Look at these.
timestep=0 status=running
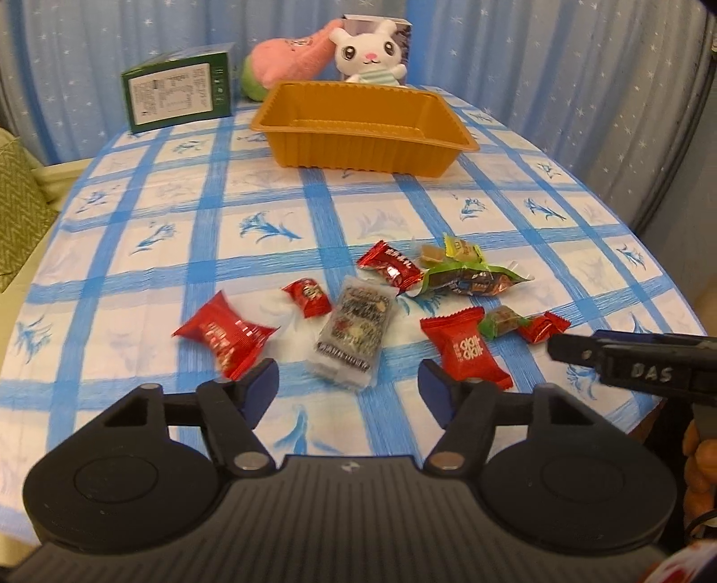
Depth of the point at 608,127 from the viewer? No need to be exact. About 85 cm.
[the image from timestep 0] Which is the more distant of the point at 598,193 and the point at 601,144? The point at 598,193.
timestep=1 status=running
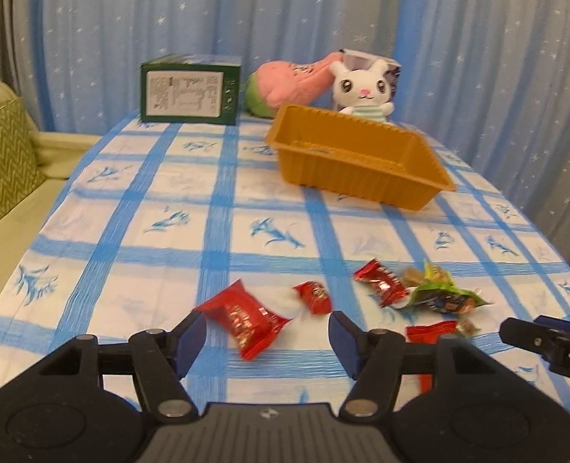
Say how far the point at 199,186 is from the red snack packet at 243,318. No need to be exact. About 24 cm.
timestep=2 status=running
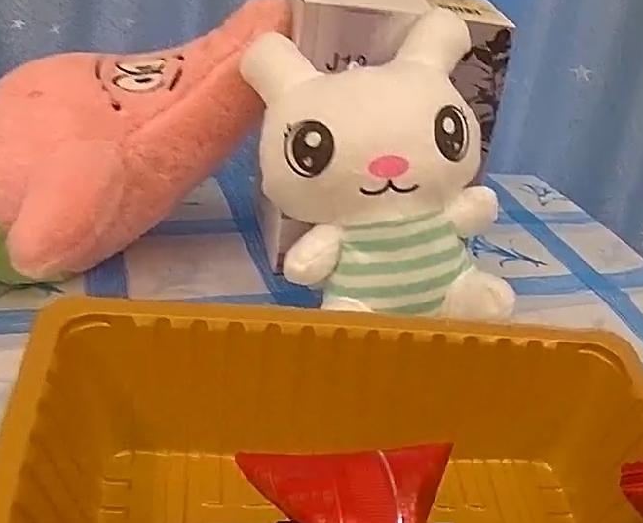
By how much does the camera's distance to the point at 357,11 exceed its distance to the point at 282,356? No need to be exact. About 10 cm.
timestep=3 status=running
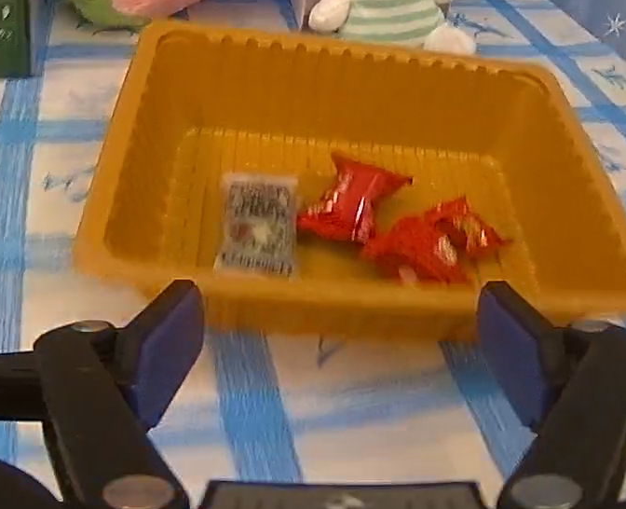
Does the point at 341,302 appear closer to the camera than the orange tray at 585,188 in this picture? Yes.
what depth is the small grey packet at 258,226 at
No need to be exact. About 37 cm.
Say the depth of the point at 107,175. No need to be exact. About 31 cm.
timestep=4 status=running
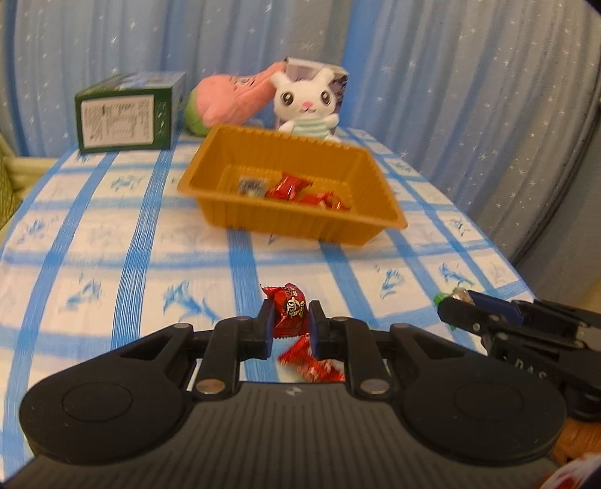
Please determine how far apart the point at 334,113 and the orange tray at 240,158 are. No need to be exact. About 25 cm.
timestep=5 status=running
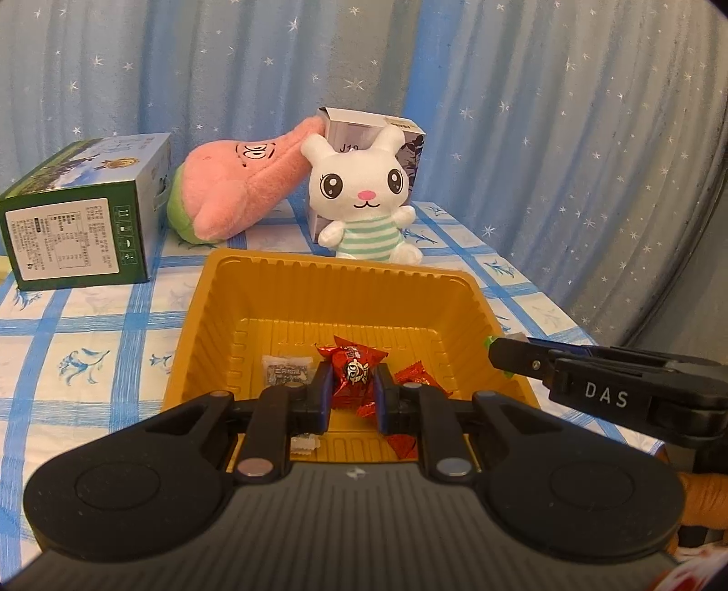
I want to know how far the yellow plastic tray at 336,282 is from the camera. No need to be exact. About 33 cm.
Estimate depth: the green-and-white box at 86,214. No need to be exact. About 27 cm.
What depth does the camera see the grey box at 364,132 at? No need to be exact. About 41 cm.
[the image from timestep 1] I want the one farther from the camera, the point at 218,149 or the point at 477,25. The point at 477,25.
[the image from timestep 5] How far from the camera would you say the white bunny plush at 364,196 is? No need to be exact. About 38 cm.
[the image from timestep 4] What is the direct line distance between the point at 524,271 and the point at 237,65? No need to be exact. About 150 cm.
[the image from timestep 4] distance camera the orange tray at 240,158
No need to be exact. About 46 cm.
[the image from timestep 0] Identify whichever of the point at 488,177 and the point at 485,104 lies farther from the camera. The point at 485,104.
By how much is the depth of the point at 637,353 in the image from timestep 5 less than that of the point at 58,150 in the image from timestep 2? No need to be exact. 24 cm.
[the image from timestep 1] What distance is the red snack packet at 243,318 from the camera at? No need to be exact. About 22 cm.
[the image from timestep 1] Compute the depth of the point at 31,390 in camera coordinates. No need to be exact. About 5 cm.
